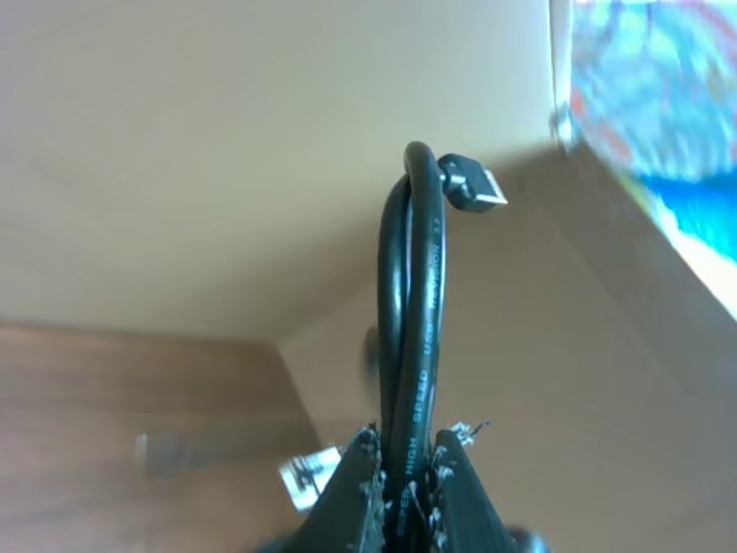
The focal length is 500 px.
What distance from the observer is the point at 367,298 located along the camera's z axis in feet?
3.440

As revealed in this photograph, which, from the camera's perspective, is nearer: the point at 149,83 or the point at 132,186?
the point at 149,83

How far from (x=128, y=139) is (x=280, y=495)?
61.7 centimetres

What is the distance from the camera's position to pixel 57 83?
0.399m

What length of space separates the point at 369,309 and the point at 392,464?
3.151 ft

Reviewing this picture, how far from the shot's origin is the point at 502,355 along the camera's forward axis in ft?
3.018

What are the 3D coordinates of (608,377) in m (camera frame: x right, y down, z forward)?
(0.423, 0.177, 0.842)

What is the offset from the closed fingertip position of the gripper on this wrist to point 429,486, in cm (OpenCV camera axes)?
(0.4, 0.3, -0.8)

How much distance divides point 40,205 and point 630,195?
0.886 meters

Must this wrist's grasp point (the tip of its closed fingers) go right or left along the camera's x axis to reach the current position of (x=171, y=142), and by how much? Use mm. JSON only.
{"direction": "left", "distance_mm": 198}

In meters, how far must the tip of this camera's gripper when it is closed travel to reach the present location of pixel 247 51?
0.439

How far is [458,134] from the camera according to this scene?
2.403ft

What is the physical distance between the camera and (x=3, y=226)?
0.497 metres

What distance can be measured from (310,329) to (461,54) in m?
0.684

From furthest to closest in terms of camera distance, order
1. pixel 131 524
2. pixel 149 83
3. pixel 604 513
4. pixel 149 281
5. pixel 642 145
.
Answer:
pixel 642 145 → pixel 604 513 → pixel 149 281 → pixel 131 524 → pixel 149 83

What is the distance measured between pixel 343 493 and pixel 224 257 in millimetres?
690

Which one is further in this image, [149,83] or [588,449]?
[588,449]

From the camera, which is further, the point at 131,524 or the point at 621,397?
the point at 621,397

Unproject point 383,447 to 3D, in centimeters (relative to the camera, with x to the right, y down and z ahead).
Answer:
(0.3, 3.0, 8.8)

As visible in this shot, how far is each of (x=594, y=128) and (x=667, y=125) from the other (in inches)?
12.49

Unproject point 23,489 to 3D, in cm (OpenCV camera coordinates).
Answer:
(-34.7, 21.5, 52.7)

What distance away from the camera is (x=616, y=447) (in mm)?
816

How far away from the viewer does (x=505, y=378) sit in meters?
0.909

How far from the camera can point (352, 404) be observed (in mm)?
1033

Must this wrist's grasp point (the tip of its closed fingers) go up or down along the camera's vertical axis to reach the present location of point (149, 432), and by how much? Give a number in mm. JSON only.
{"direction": "down", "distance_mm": 178}

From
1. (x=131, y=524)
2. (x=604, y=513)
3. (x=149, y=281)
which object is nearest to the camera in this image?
(x=131, y=524)

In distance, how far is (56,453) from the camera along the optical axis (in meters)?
0.574
